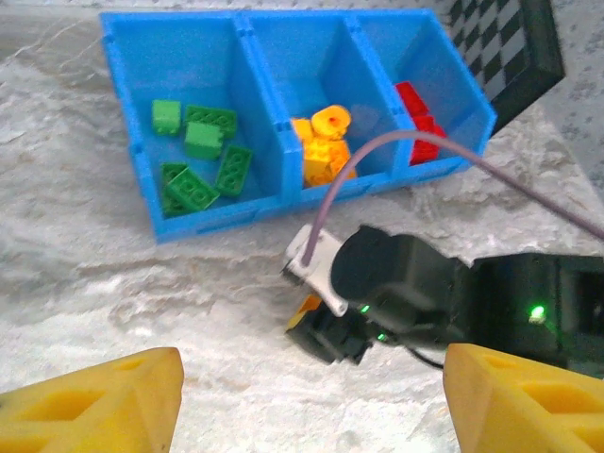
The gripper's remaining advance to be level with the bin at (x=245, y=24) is 16.9 inches.
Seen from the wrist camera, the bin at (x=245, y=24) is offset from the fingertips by 3.1 inches left.
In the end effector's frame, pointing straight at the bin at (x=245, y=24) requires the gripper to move up.
